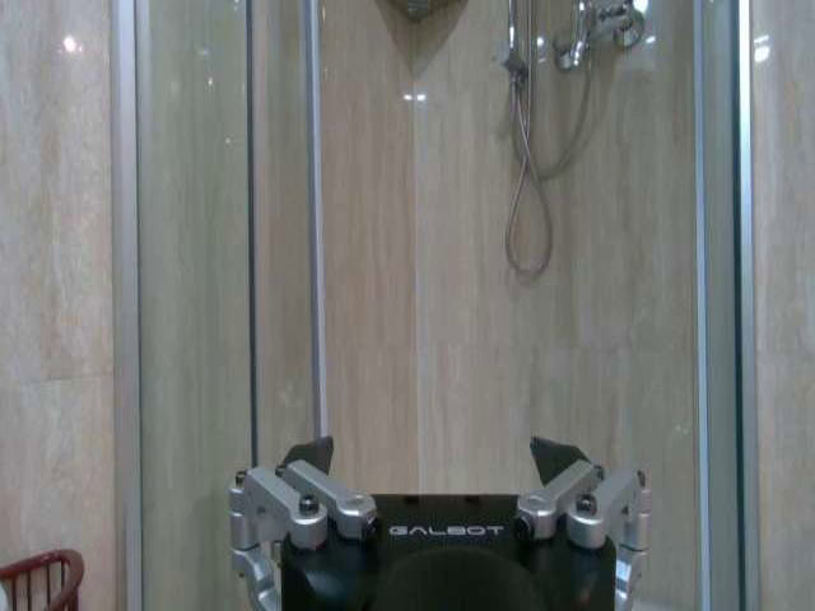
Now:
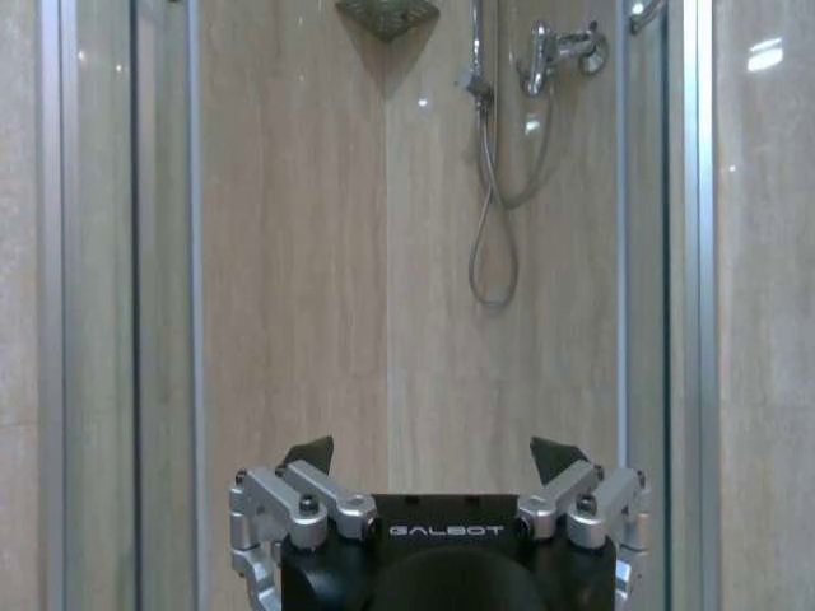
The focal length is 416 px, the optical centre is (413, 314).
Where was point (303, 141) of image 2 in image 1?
[342, 115]
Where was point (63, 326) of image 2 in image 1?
[137, 280]
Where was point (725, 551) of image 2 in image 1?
[762, 492]
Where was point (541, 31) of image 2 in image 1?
[582, 6]
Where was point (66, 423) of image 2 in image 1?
[142, 375]
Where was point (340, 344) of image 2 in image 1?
[375, 315]
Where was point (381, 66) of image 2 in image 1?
[409, 46]
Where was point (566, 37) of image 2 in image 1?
[605, 12]
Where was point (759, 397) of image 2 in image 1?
[795, 345]
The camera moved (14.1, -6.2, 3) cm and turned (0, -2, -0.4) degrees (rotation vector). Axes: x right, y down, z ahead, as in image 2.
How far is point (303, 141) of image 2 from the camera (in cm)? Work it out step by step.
In image 1: (342, 115)
Lens distortion: small, but non-square pixels can throw off triangulation
Depth ≈ 110.8 cm
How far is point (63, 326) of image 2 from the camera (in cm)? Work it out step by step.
In image 1: (137, 280)
Lens distortion: small
With the camera's turn undone = (137, 280) rotated by (0, 2, 0.4) degrees = (158, 279)
Disparity in x = 158 - 63 = 95 px
Pixels from centre = 158 - 413 = -255 px
Depth = (focal length · move right - pixels from centre · move ahead) / disparity = (416 · 14.1 - (-255) · 3) / 95 = (5865.6 - (-765)) / 95 = 6630.6 / 95 = 69.8 cm
